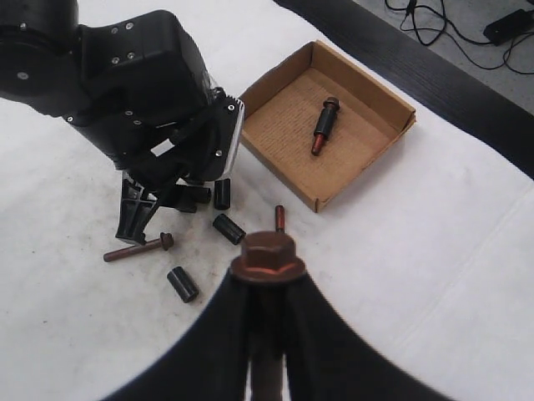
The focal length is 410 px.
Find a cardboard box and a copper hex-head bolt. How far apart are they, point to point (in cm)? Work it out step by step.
Cardboard box: at (284, 100), depth ≈ 51.2 cm
Copper hex-head bolt: at (329, 114), depth ≈ 48.2 cm
Difference in the image plane ≈ 5.6 cm
Depth difference = 51.2 - 48.2 = 3.0 cm
Straight-line distance = sqrt(difference in the image plane^2 + depth difference^2) = sqrt(5.6^2 + 3.0^2) = 6.4 cm
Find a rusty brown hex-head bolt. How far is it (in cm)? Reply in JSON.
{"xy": [268, 261], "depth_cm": 10.3}
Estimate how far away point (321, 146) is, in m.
0.475
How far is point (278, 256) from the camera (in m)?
0.102
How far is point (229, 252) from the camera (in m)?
0.438
